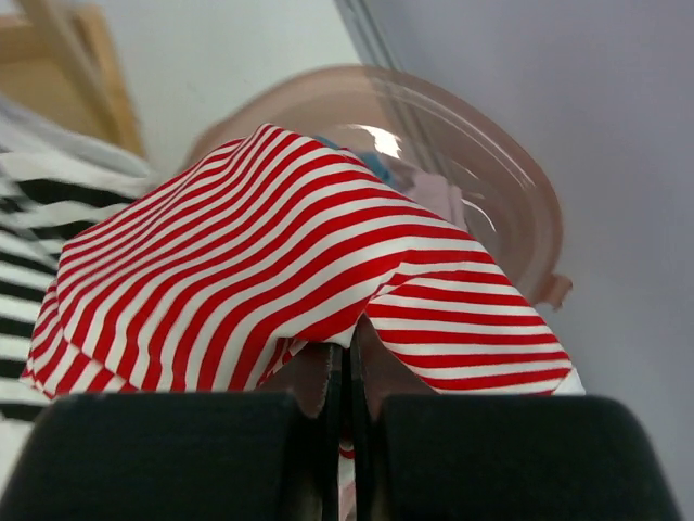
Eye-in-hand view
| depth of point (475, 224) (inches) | 20 |
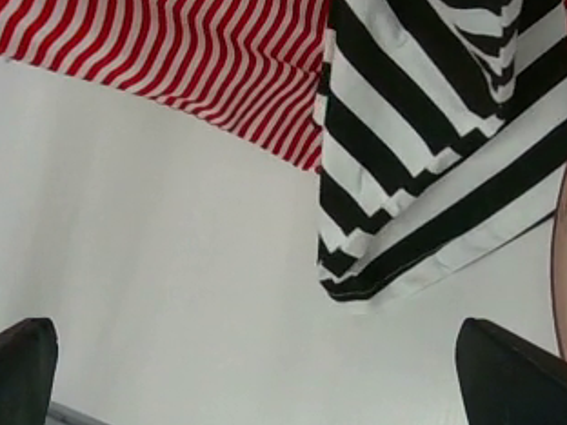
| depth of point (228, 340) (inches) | 22 |
